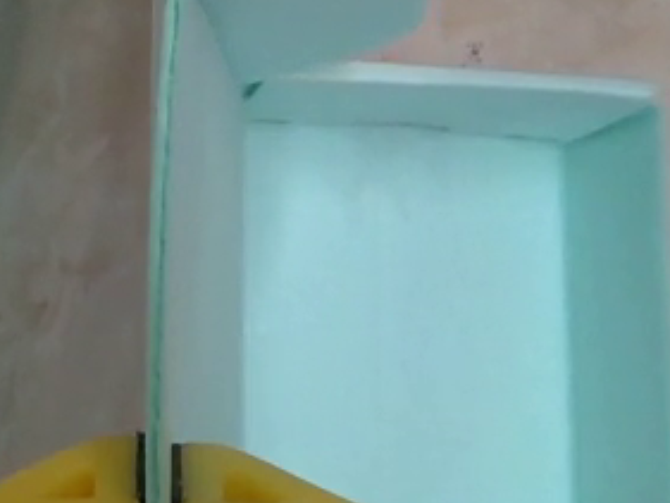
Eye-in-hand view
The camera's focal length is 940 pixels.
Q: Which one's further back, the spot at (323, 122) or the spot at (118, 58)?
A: the spot at (118, 58)
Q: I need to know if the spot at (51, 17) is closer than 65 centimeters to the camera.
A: yes
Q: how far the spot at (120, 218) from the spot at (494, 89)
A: 17.6 centimeters
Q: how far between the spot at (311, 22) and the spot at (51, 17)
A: 24.6 centimeters
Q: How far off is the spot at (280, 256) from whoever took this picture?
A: 25.1 centimeters
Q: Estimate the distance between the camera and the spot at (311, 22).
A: 18.1 centimeters
